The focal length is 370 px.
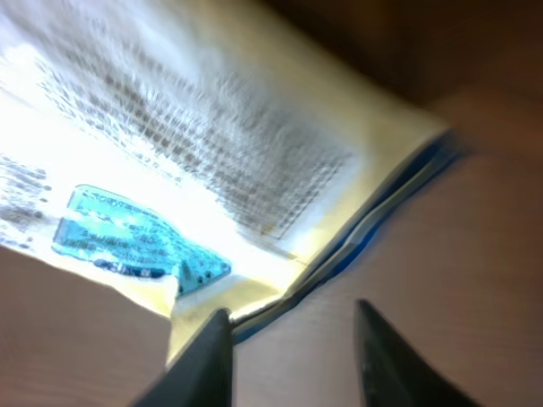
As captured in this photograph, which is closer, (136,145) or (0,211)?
(136,145)

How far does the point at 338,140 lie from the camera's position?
13.1 cm

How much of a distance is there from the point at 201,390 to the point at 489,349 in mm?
164

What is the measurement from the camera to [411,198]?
0.456ft

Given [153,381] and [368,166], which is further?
[153,381]

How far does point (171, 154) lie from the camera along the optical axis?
0.141m

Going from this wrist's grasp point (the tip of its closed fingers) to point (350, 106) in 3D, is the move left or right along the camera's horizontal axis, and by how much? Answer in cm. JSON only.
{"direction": "right", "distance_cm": 2.4}

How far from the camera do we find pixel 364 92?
0.401ft

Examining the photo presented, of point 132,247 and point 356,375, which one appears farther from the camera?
point 356,375

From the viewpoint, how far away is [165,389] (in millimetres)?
57

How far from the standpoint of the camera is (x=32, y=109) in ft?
0.452

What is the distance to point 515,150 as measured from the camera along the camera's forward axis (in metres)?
0.126

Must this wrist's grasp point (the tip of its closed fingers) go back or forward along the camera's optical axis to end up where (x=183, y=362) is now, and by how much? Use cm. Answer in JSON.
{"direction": "back", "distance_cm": 2.9}

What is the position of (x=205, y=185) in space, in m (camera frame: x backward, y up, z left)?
(-0.146, 0.007, 0.026)

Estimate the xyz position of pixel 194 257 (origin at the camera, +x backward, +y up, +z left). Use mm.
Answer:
(-163, -24, 34)

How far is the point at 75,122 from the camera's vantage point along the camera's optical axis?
0.455 ft

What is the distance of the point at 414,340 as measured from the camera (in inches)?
6.87

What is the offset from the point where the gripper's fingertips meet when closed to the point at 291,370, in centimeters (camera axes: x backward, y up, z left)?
(-9.9, -5.4, -0.7)

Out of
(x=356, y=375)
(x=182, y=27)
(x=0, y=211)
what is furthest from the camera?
(x=356, y=375)

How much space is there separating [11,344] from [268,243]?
6.44 inches

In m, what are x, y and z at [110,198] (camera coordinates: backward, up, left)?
(-0.154, 0.002, 0.066)

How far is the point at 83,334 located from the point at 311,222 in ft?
0.459

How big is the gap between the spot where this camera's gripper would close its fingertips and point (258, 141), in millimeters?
70

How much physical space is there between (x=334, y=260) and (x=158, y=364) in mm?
118

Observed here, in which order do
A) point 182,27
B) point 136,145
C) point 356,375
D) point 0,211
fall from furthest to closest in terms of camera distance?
point 356,375 > point 0,211 > point 136,145 > point 182,27

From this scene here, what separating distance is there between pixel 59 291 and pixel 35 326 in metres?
0.034

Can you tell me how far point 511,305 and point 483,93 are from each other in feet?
0.322
